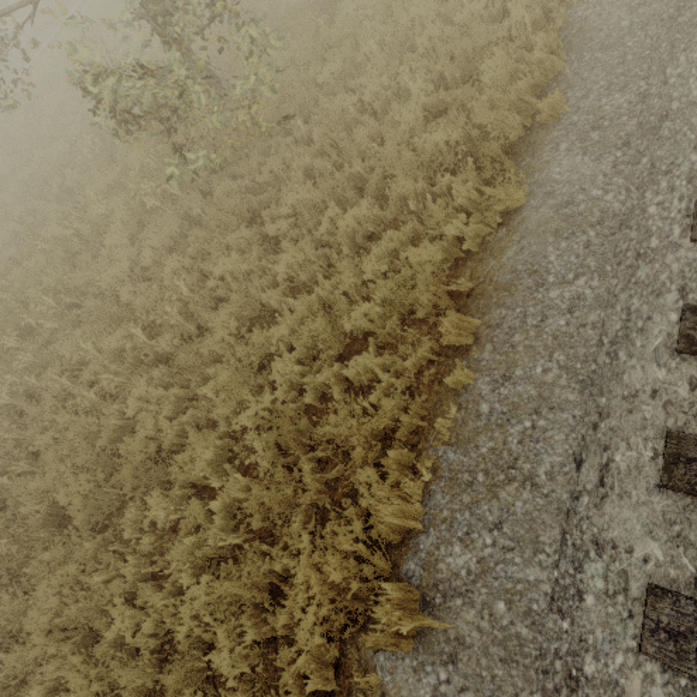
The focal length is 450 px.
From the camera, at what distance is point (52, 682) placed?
533cm

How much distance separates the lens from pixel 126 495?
252 inches

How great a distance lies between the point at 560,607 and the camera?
3068 mm

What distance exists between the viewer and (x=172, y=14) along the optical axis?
6.60 meters

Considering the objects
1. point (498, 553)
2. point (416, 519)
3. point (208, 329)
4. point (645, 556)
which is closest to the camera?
point (645, 556)

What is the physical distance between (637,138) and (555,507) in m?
3.77

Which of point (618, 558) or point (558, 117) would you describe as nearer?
point (618, 558)

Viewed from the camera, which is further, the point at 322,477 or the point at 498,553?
the point at 322,477

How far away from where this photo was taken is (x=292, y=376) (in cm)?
550

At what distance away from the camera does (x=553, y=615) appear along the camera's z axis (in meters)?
3.09

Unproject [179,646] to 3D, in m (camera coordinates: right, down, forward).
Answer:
(-1.62, 2.92, 4.59)

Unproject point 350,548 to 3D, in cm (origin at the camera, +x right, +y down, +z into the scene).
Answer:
(4, 176, 400)

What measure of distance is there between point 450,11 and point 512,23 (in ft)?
4.83

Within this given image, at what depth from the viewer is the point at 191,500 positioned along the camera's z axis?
218 inches

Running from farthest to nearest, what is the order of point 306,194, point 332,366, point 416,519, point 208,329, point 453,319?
point 208,329, point 306,194, point 332,366, point 453,319, point 416,519

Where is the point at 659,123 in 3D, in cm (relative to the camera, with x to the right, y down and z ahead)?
(311, -224, 423)

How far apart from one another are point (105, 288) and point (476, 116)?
21.3 ft

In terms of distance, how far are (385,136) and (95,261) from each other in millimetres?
6099

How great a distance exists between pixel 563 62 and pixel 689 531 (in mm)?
5377

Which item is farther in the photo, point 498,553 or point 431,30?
point 431,30

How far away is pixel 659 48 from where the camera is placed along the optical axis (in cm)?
468

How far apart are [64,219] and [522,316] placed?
10364 mm

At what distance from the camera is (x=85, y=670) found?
4.81m
